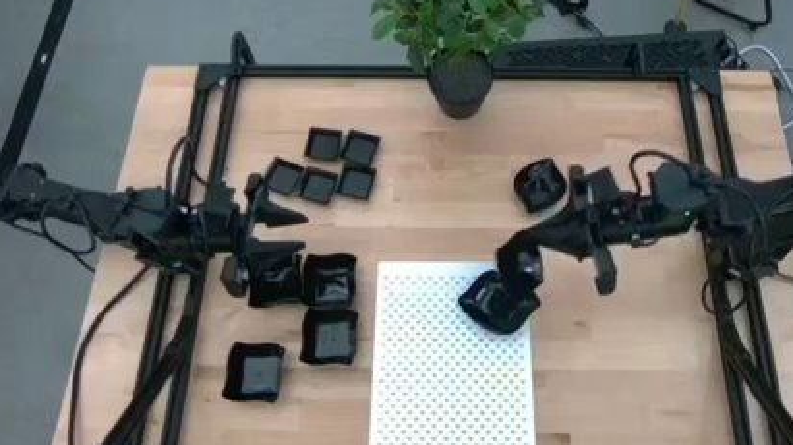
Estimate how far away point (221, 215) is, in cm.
79.8
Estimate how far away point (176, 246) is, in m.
0.846
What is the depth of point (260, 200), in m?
0.871
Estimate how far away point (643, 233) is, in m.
0.764
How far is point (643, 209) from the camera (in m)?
0.761
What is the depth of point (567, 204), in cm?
78.2
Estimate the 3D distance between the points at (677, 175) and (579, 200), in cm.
13.4
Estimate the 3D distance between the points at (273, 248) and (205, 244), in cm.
9.5
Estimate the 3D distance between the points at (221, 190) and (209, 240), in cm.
7.4
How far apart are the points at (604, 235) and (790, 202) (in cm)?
22.1
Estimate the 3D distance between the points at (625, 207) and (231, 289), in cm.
50.7
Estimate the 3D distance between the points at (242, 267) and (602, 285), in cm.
46.8
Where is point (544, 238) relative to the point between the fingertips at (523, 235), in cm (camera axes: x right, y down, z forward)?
2.6, 0.4, -0.8
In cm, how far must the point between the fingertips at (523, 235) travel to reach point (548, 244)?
3.4
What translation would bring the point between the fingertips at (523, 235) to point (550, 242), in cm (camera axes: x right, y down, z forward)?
3.4, 0.9, -0.5
